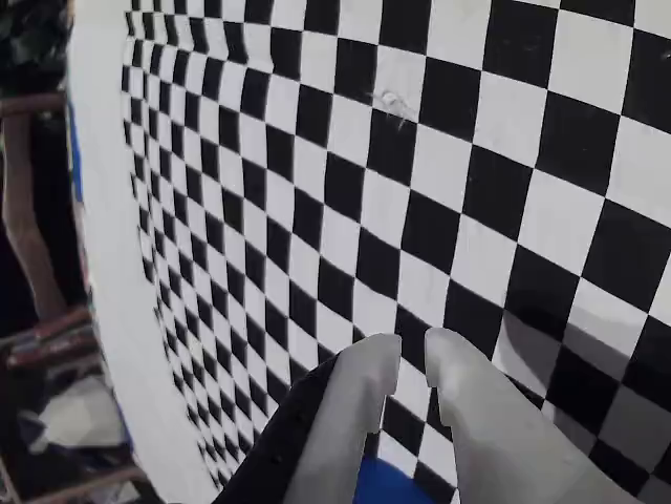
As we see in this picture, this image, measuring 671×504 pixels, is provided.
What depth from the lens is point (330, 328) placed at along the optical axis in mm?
223

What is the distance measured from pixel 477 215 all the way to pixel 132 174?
31.2 centimetres

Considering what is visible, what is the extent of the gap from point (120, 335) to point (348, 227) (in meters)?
0.46

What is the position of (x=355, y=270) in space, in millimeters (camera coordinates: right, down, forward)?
(-7, 8, 200)

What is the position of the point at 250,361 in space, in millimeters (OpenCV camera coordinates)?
(-67, 60, 294)

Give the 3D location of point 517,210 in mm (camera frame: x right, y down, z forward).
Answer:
(36, -10, 143)

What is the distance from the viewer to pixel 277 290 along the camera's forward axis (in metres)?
0.25

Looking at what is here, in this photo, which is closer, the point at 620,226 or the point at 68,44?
the point at 620,226

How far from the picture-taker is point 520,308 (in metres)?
0.15

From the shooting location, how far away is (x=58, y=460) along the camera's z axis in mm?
1192

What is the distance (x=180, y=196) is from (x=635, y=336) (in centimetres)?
25.9

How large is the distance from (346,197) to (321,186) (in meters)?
0.01

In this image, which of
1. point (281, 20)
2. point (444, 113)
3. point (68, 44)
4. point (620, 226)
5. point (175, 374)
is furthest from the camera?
point (68, 44)

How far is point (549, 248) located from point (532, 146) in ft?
0.08

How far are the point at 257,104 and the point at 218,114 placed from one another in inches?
1.38

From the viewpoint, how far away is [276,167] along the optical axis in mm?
225

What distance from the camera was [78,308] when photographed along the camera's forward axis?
0.76m

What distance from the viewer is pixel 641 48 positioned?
105 mm

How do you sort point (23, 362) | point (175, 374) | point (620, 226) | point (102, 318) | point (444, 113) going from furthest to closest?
point (23, 362) > point (102, 318) > point (175, 374) > point (444, 113) > point (620, 226)

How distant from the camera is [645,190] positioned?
114 millimetres

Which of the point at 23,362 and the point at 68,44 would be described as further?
the point at 23,362

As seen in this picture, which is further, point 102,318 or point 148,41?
point 102,318

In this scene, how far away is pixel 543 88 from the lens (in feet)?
0.42
